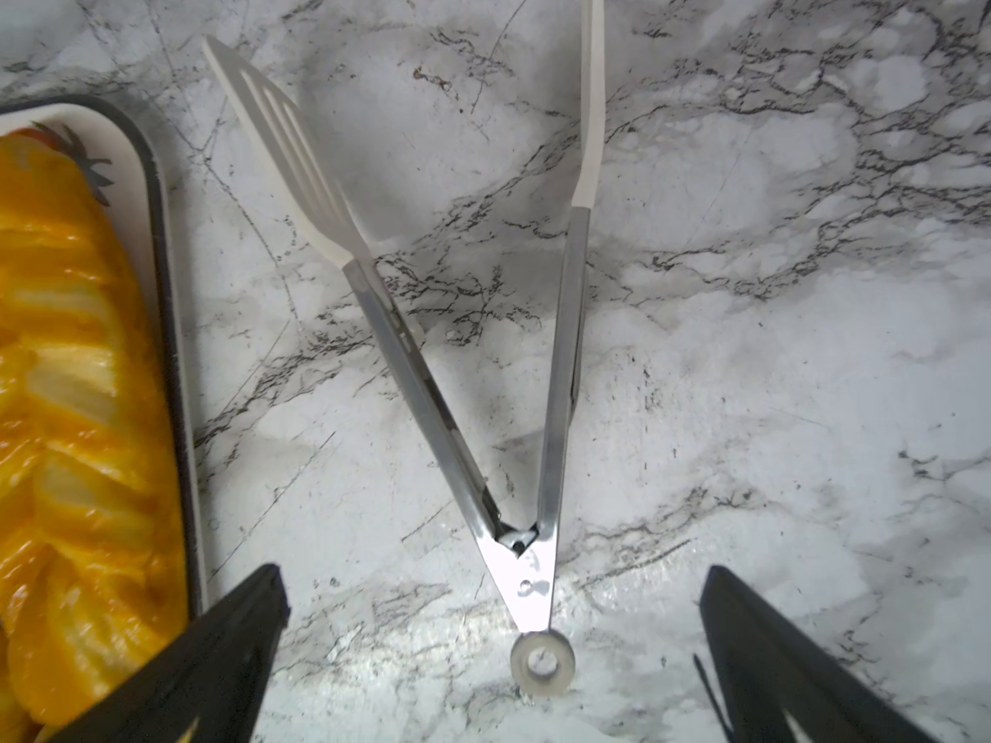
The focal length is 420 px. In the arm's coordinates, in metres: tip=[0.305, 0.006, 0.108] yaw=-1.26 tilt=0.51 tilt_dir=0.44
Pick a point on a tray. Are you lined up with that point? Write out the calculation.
Tray: at (164, 250)
Going straight down, the gripper lands at: (528, 486)
Error right in the image ≈ -0.165 m
Error up in the image ≈ 0.099 m
Image right, in the arm's axes = (cos(yaw), sin(yaw)) = (cos(-1.26), sin(-1.26)) = (0.306, -0.952)
Image up, in the arm's axes = (-sin(yaw), cos(yaw)) = (0.952, 0.306)
Move = error right × image right + error up × image up = -0.165 × (0.306, -0.952) + 0.099 × (0.952, 0.306) = (0.044, 0.187) m
Target = tip + move = (0.305, 0.006) + (0.044, 0.187) = (0.349, 0.193) m
Length of the move = √(0.044² + 0.187²) = 0.192 m
Lined up (within 0.02 m)? 0.192 ≥ 0.02, so no
